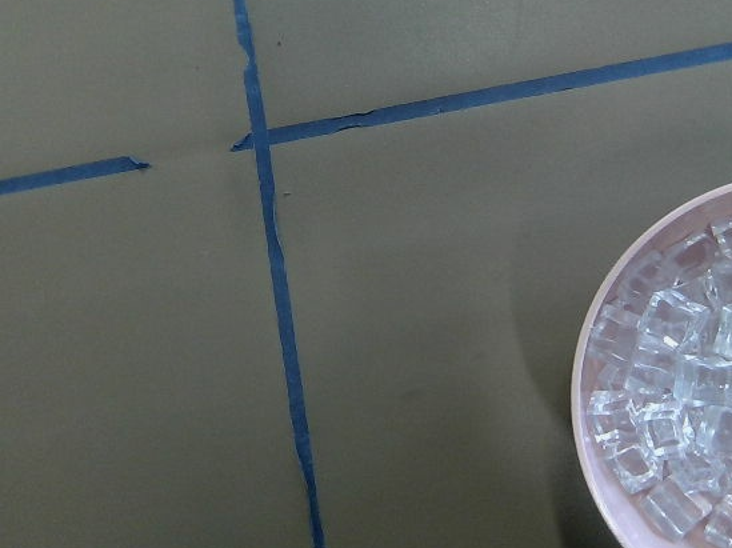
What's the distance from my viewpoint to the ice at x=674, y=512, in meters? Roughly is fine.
About 0.31 meters.
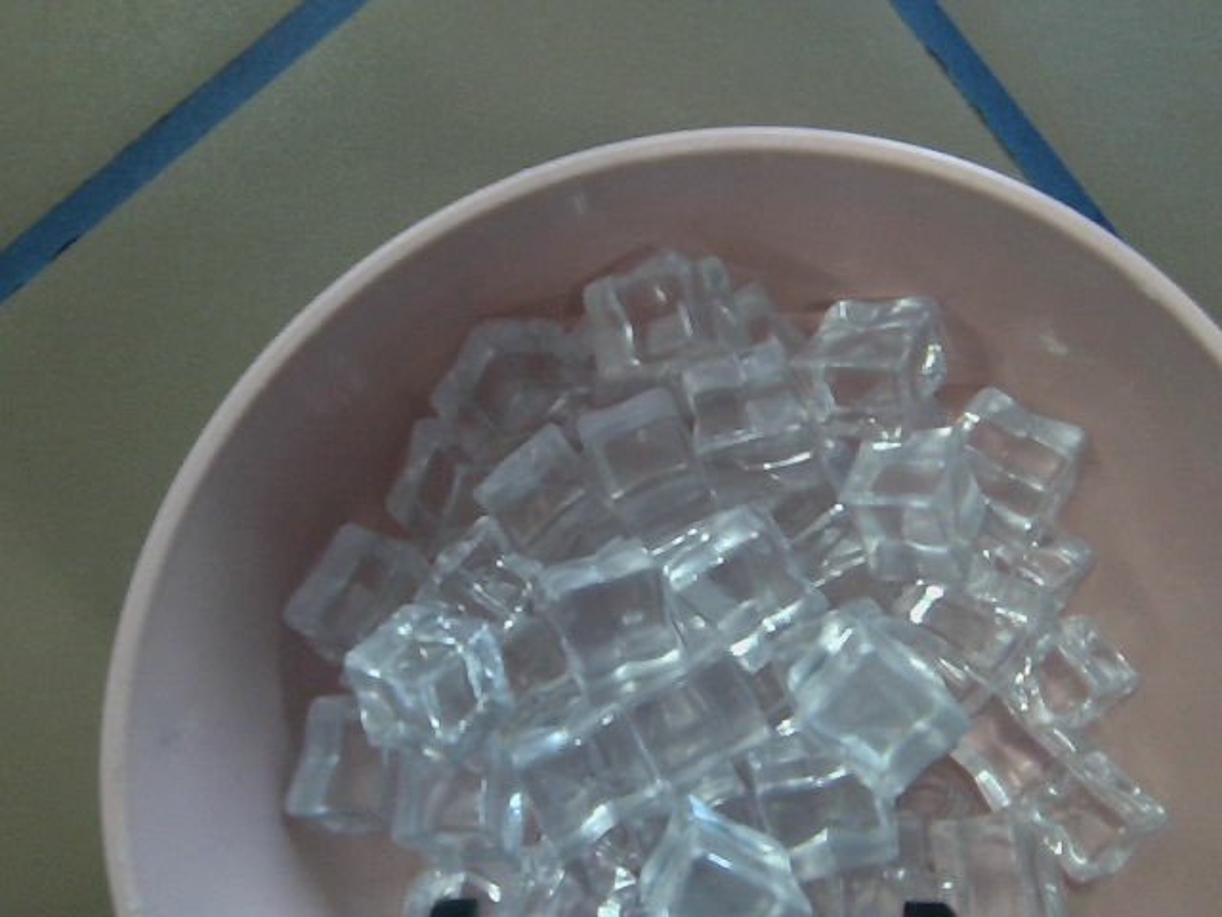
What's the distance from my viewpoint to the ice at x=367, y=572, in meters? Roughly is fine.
About 0.18 meters.
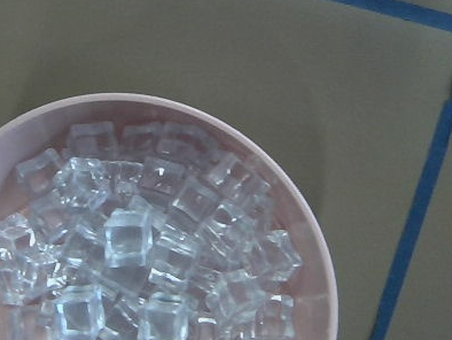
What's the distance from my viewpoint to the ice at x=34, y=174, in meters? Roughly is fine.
About 0.30 meters.
